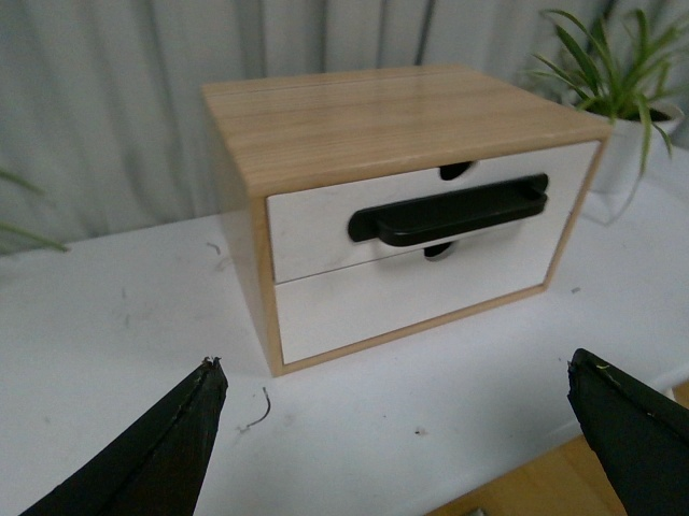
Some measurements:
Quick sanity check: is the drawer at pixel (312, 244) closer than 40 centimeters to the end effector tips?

Yep.

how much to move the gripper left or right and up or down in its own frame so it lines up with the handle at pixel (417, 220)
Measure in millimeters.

48 millimeters right; 68 millimeters down.

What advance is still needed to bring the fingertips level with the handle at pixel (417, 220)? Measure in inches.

8.9 inches.

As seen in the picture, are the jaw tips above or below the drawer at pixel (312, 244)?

Below.

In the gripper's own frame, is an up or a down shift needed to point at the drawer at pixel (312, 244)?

Down.

